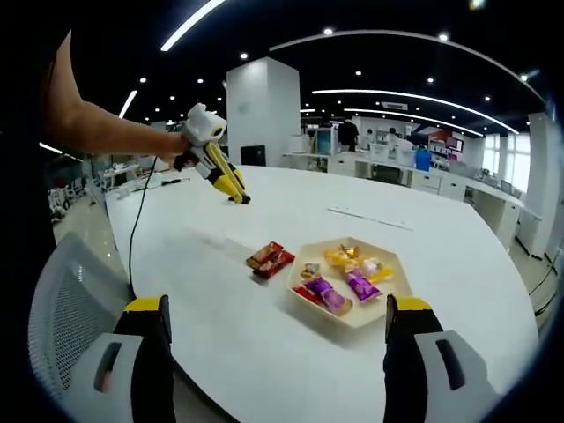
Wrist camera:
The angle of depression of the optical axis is 22°.
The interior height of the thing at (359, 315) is 27 millimeters.
